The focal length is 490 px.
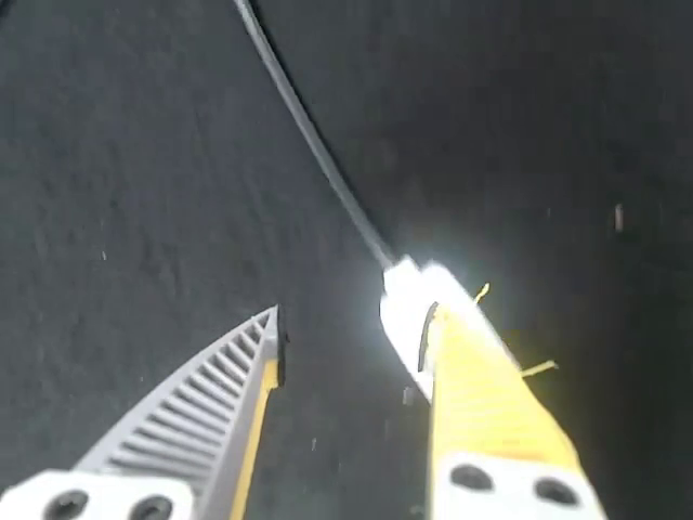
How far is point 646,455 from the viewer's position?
19.1 centimetres

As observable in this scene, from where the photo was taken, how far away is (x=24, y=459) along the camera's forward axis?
19.8 cm

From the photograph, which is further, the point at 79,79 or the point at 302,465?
the point at 302,465

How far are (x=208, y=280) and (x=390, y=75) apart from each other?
0.099 metres

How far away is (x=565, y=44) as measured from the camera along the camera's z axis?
0.554 feet

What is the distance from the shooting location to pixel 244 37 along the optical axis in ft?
0.559

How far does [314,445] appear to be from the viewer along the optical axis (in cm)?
19.5

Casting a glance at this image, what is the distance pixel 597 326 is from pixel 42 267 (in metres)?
0.208

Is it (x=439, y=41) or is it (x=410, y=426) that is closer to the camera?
(x=439, y=41)

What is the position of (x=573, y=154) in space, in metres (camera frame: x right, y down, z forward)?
(0.085, -0.035, 0.175)

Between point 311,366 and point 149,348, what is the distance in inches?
2.45

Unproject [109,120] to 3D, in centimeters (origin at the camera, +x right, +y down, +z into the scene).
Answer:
(-7.9, -4.7, 17.6)

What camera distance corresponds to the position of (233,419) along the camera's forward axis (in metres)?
0.091

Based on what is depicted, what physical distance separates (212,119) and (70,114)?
5.1cm

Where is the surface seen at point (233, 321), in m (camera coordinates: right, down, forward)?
(-0.038, 0.026, 0.187)

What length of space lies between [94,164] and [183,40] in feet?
0.178

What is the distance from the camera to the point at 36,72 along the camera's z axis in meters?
0.173

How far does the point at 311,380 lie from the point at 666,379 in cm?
13.5

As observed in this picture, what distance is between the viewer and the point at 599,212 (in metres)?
0.178

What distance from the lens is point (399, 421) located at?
19.2cm
